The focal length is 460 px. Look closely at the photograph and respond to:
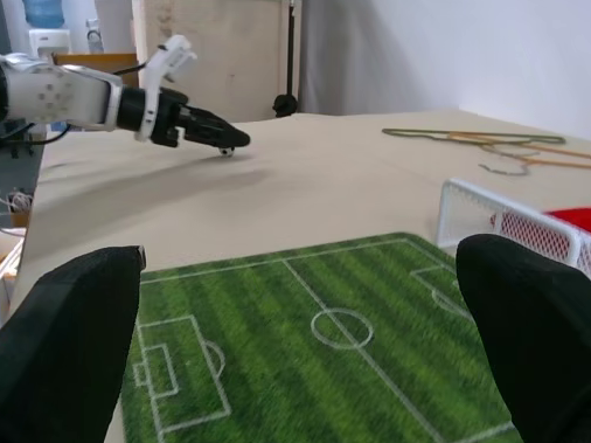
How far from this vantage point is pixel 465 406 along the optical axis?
0.686 feet

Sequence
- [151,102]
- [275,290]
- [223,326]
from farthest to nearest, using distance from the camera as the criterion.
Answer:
[151,102], [275,290], [223,326]

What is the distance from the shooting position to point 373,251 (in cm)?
35.7

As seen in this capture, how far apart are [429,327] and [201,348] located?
12.9 centimetres

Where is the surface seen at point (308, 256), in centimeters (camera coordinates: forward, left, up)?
(34.5, -1.0, -2.6)

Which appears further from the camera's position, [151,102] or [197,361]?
[151,102]

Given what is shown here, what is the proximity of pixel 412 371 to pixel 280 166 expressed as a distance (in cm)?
38.3

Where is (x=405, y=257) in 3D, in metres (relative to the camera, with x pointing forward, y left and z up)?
(0.347, -0.082, -0.027)

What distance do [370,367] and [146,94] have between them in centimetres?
40.1

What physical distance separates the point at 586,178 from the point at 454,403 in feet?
1.577

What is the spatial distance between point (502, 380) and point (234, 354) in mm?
173

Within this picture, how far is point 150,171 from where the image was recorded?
53.7cm

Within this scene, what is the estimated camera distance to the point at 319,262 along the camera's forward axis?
0.338 m

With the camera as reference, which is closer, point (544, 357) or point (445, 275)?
point (544, 357)

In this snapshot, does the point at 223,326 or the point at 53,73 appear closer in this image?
the point at 223,326

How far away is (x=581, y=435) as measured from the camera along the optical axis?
66 mm

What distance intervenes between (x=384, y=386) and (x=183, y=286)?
0.145 meters

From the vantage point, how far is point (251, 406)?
20.5 cm

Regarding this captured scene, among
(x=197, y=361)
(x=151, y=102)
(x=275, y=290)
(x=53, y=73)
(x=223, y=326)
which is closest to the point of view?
(x=197, y=361)

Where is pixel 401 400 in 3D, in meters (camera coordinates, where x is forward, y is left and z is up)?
(0.211, -0.048, -0.082)

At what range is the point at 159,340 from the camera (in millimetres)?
246

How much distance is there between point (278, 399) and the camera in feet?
0.687

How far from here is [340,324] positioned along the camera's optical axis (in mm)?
266
